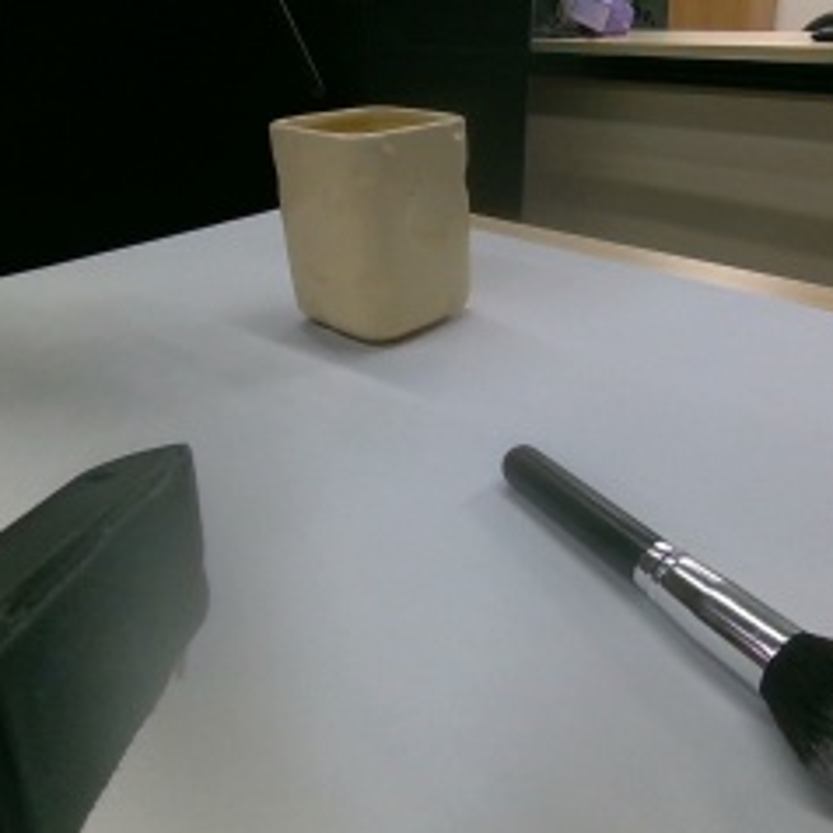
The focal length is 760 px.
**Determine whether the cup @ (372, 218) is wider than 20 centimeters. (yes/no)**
no

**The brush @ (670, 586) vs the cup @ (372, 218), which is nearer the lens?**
That would be the brush.

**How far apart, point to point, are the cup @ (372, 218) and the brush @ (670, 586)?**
Around 0.238 meters, point to point.

